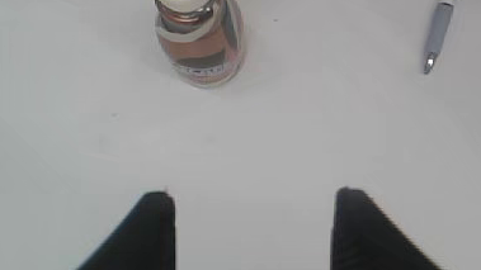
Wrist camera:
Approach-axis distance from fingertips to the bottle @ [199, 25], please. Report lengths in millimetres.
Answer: Around 237 mm
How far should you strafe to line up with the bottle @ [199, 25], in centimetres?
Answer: 2.8 cm left
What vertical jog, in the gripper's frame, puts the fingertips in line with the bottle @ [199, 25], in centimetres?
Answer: 3.0 cm down
